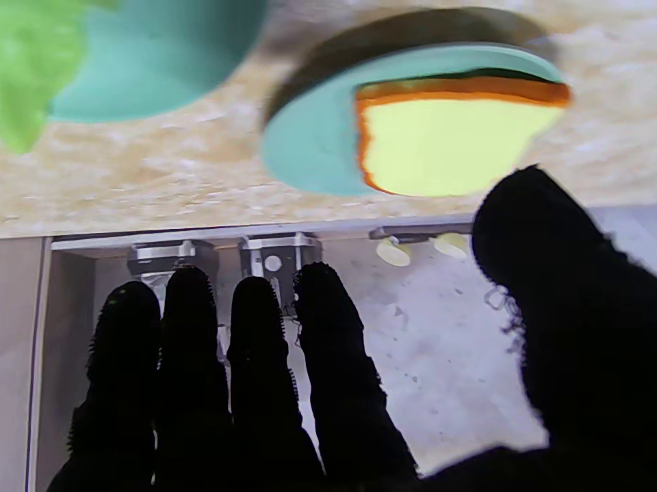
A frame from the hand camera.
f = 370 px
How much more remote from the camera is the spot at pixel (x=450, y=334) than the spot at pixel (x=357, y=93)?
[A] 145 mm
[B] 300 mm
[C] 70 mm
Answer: B
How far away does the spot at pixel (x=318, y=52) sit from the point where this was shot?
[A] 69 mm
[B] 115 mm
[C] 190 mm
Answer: C
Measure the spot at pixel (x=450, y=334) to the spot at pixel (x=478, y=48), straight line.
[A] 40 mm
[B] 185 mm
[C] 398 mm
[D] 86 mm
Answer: C
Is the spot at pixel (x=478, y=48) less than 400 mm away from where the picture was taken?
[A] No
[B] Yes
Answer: B
